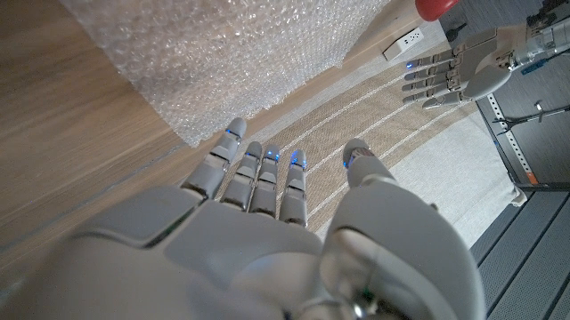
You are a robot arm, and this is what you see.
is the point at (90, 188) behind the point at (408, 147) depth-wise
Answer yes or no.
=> no
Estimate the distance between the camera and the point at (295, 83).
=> The depth is 41.8 cm.
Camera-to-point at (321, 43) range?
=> Depth: 32.3 cm.
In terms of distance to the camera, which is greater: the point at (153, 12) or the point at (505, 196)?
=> The point at (505, 196), it's more distant.
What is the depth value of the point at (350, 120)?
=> The point at (350, 120) sits about 74.3 cm away.
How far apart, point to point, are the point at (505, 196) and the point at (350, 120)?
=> Looks like 79.8 cm.
